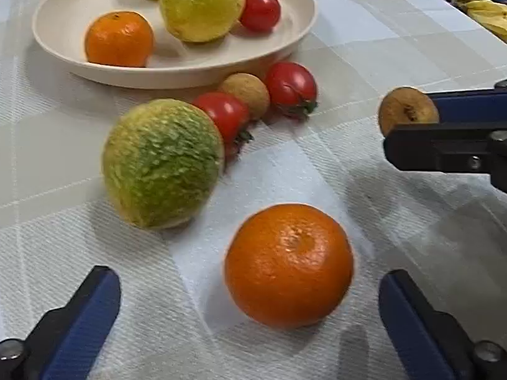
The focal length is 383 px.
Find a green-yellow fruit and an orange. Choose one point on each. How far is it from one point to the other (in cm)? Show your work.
Green-yellow fruit: pixel (162, 163), depth ≈ 14.9 cm
Orange: pixel (289, 266), depth ≈ 12.5 cm
Gap across the image ≈ 5.9 cm
Depth gap = 14.9 − 12.5 = 2.4 cm
Total distance = √(gap across the image² + depth gap²) = √(5.9² + 2.4²) = 6.4 cm
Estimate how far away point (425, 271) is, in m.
0.17
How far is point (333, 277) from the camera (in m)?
0.13
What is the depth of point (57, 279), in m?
0.15
